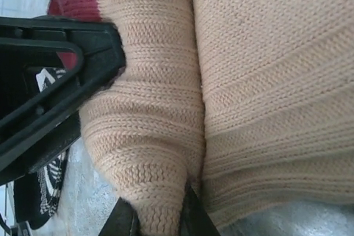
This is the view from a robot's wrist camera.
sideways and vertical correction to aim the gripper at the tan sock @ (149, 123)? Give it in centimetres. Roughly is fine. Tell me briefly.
Move the gripper 0 cm to the left and 3 cm up.
